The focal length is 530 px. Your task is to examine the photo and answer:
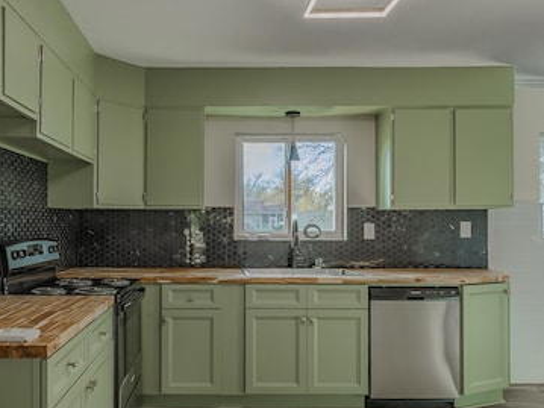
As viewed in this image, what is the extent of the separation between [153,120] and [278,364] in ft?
6.33

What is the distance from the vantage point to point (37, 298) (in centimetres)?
244

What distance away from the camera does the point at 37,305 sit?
222cm

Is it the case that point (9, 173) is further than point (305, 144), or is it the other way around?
point (305, 144)

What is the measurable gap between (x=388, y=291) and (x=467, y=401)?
36.4 inches

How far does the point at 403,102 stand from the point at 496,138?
2.35 ft

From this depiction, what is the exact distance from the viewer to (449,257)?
4263 mm

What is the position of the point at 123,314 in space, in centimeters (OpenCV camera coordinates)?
(-76, 57, 261)

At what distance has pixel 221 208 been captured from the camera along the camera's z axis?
4.14m

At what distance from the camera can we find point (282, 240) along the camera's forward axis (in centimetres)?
417

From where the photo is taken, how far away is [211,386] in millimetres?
3428

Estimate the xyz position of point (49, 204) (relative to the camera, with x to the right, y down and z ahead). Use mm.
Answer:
(-1536, 0, 3476)

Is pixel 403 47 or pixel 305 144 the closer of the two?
pixel 403 47

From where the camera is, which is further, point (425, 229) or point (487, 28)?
point (425, 229)

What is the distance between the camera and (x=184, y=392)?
3.39 metres

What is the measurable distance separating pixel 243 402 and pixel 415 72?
2.64 metres

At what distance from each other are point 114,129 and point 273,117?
1281mm

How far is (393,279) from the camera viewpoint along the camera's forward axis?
357 cm

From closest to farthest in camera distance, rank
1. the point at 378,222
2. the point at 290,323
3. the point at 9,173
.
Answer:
the point at 9,173 < the point at 290,323 < the point at 378,222

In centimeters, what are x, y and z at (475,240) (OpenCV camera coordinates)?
(157, 29, 430)

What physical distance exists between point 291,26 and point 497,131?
6.03 feet

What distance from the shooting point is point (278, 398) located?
350 cm

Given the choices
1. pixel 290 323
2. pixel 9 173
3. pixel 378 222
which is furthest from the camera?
pixel 378 222
